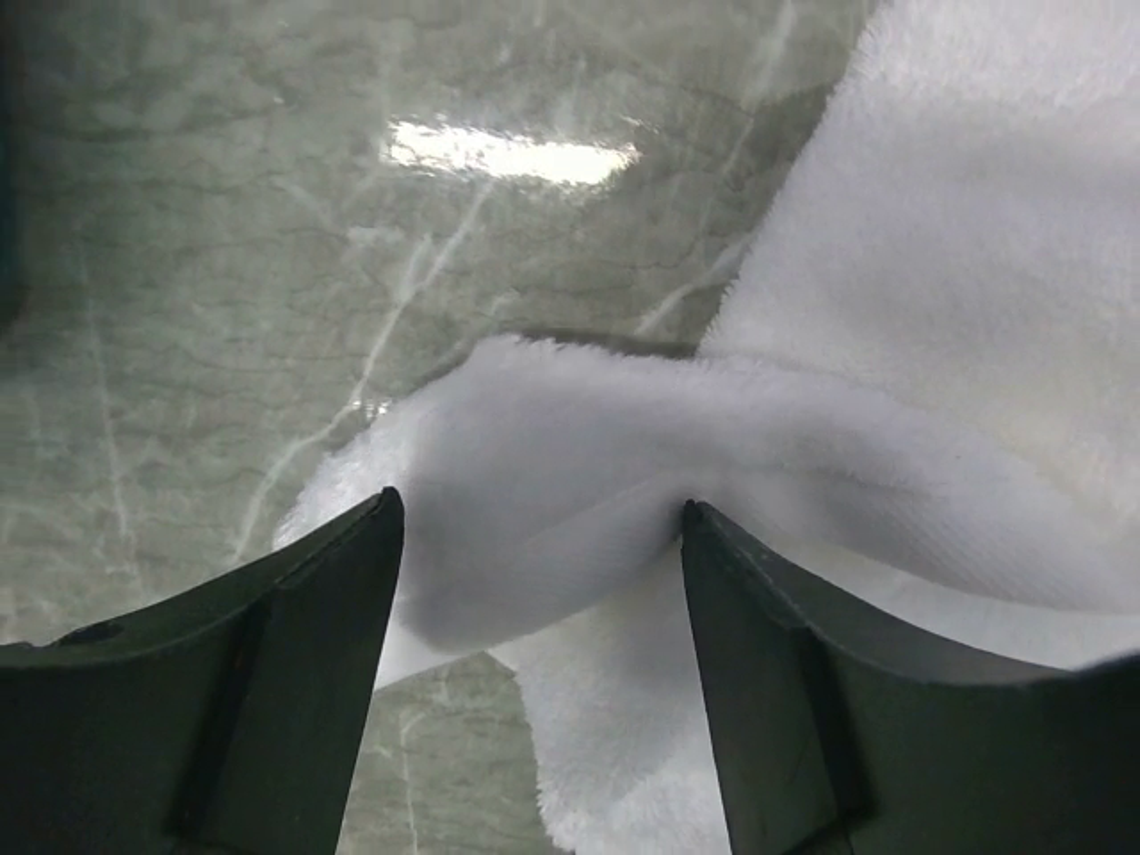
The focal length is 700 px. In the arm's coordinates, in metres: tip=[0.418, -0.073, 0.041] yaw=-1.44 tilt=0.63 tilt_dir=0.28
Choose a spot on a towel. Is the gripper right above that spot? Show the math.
Towel: pixel (903, 399)
Where the gripper would land: (552, 485)
Gap right in the image: about 0.080 m
Gap up in the image: about 0.023 m
Image right, in the arm's axes = (cos(yaw), sin(yaw)) = (cos(-1.44), sin(-1.44)) = (0.130, -0.991)
Image up, in the arm's axes = (-sin(yaw), cos(yaw)) = (0.991, 0.130)
Move = gap right * image right + gap up * image up = 0.080 * (0.130, -0.991) + 0.023 * (0.991, 0.130) = (0.033, -0.076) m
Goal = tip + move = (0.418, -0.073) + (0.033, -0.076) = (0.451, -0.149) m
Length of the move = sqrt(0.033^2 + (-0.076)^2) = 0.083 m
Lined up (within 0.02 m)? 0.083 >= 0.02, so no
